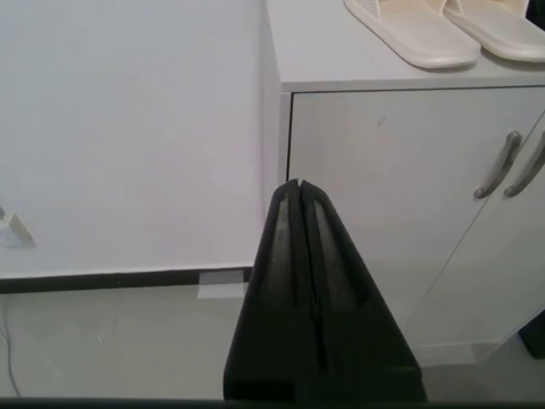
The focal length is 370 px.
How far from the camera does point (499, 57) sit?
29.7 cm

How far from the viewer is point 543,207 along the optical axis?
407 millimetres

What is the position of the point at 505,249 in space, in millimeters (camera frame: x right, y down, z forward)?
(291, 56, 461)

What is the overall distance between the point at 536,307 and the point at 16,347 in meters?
0.994

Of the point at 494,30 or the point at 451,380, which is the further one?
the point at 451,380

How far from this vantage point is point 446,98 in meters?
0.288

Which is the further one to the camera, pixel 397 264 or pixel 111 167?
pixel 111 167

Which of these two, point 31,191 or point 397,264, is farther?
point 31,191

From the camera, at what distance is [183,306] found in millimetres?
833

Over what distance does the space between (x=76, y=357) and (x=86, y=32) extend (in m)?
0.635

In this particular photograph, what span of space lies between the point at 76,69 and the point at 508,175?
529 millimetres

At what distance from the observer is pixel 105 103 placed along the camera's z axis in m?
0.528

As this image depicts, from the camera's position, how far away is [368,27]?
331 mm

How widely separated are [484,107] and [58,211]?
67.6cm

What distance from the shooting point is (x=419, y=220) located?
397mm

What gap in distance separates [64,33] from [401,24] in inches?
15.78

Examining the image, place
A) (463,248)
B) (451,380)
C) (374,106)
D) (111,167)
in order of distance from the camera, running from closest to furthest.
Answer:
(374,106) < (463,248) < (111,167) < (451,380)

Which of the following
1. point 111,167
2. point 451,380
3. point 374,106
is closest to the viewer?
point 374,106

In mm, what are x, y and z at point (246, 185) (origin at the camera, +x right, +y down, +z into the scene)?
(-47, -33, 662)

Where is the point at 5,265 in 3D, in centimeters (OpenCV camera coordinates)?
(-56.0, 12.7, 75.8)

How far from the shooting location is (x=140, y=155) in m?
0.595

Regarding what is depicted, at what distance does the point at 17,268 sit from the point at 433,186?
0.824m

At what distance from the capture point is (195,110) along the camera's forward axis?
0.549 meters
